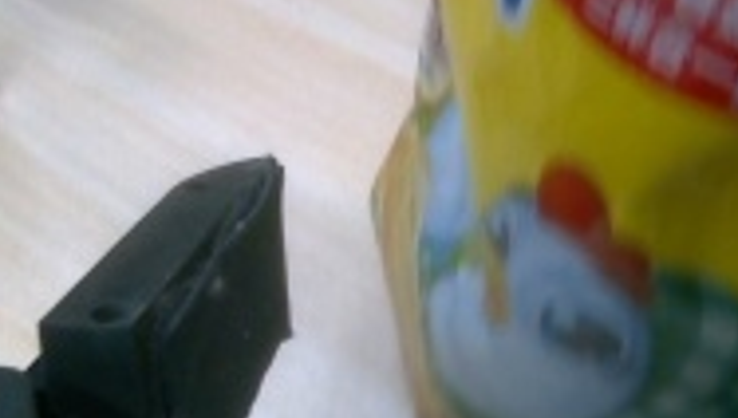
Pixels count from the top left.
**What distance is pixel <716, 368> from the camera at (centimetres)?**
8.6 cm

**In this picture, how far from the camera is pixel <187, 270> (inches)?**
3.1 in

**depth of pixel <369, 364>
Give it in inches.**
7.3 in

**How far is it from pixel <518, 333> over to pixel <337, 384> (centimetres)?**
9.1 cm

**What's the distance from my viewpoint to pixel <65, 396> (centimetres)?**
7.1 cm

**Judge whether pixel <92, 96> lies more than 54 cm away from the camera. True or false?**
False

